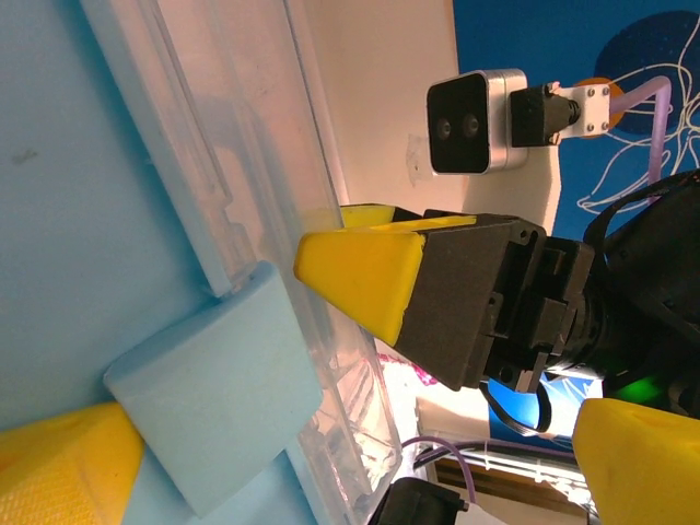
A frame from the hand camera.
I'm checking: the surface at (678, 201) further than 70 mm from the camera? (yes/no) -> yes
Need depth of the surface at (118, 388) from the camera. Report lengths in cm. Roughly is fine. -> 8 cm
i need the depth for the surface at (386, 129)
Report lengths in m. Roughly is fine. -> 0.55 m
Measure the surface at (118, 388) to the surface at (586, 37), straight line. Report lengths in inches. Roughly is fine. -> 20 in
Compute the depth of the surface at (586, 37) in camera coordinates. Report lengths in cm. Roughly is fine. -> 42 cm
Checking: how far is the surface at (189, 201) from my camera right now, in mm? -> 97 mm
